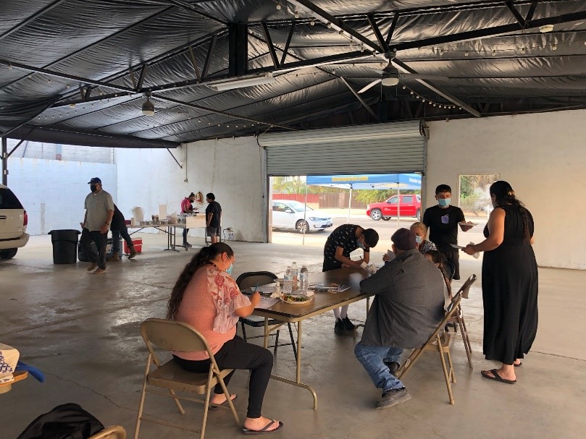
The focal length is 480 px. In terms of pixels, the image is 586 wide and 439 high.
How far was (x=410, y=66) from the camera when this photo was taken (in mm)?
7379

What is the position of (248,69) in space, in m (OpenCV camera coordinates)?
(-0.70, -2.37, 7.49)

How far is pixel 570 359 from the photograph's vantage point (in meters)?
4.13

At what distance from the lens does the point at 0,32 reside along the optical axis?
5762 millimetres

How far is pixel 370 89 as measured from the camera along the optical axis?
437 inches

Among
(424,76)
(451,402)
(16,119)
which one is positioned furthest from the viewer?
(16,119)

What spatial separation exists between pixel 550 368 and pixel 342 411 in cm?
197

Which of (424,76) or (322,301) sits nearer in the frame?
(322,301)

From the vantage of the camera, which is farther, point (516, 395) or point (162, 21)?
point (162, 21)

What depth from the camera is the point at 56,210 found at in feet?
53.6

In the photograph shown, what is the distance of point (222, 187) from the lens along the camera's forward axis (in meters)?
14.9

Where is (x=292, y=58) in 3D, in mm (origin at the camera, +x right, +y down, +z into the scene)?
(-13, -2823, 8336)

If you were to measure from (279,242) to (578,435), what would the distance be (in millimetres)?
11493

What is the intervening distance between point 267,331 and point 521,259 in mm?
1959

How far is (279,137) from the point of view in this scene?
13.1 m

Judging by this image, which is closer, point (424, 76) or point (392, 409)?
point (392, 409)

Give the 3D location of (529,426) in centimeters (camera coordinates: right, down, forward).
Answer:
(145, 127, 292)

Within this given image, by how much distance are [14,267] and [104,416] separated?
7106 millimetres

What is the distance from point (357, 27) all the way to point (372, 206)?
13.0 m

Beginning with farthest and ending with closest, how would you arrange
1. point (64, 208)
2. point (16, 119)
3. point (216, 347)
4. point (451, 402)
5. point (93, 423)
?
point (64, 208) > point (16, 119) > point (451, 402) > point (216, 347) > point (93, 423)

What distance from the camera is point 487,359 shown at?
3.65 metres

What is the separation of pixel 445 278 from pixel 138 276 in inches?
221

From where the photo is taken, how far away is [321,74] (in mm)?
9391
